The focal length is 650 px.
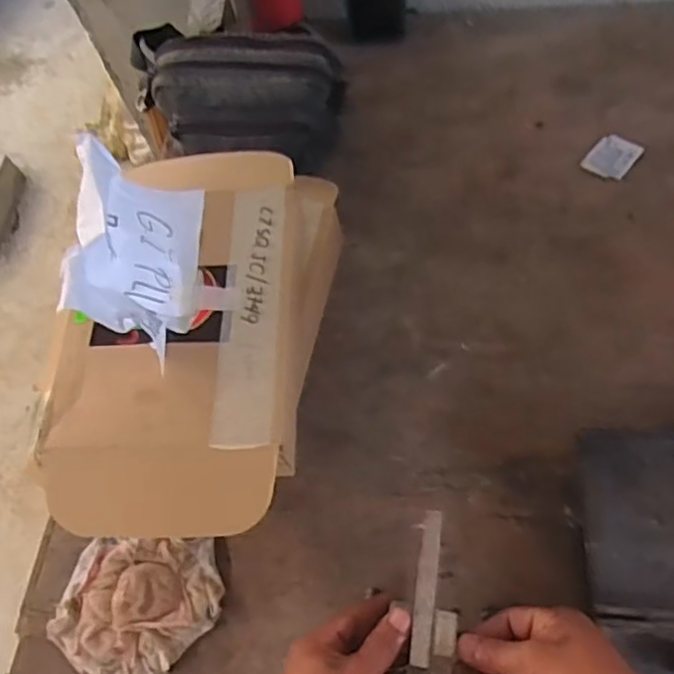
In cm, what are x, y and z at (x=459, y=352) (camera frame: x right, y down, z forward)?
(13.0, 1.6, 69.2)

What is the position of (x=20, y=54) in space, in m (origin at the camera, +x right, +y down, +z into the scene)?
(-1.148, -1.025, 2.368)

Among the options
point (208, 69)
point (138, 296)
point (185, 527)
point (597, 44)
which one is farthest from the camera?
point (597, 44)

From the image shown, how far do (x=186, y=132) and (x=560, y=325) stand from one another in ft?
1.60

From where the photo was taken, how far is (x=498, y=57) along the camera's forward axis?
0.90 meters

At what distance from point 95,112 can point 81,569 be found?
6.166 feet

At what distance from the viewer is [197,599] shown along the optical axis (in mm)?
608

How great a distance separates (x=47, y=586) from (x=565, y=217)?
680mm

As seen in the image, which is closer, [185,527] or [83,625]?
[185,527]

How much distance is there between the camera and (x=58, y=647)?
60.3 cm

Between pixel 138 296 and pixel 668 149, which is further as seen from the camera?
pixel 668 149

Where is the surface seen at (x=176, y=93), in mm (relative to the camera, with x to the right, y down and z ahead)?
(-191, -289, 777)

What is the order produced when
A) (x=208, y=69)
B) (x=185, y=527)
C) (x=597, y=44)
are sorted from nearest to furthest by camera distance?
(x=185, y=527) → (x=208, y=69) → (x=597, y=44)

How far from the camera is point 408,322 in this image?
2.353ft

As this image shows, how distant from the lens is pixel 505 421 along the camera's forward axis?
64.7 cm

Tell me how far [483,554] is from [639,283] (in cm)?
33.8

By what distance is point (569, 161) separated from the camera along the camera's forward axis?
79.5cm

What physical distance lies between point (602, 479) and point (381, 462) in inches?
8.09

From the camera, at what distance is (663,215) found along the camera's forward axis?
29.19 inches

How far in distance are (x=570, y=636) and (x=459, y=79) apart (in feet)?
2.31

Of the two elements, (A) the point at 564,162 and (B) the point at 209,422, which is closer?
(B) the point at 209,422

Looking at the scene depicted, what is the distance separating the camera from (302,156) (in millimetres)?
816

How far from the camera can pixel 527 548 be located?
1.980ft
